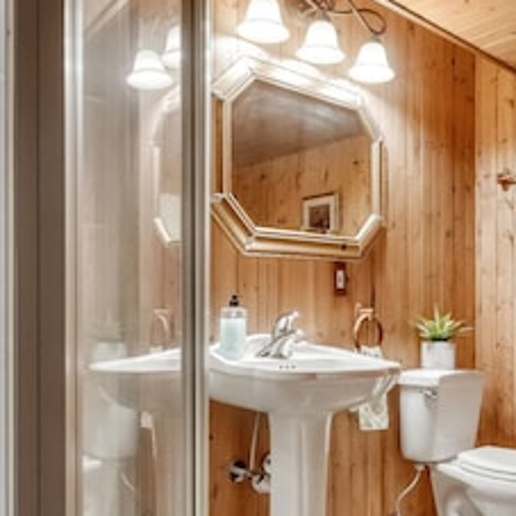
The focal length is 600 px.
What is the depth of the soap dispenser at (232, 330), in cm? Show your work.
Endpoints: (233, 293), (232, 359)
True span ≈ 18.8 cm
Span in pixels = √((233 − 232)² + (359 − 293)²) = 66 px
Distance from the camera = focal length × true span / span in pixels = 600 × 18.8 / 66 = 170.9 cm
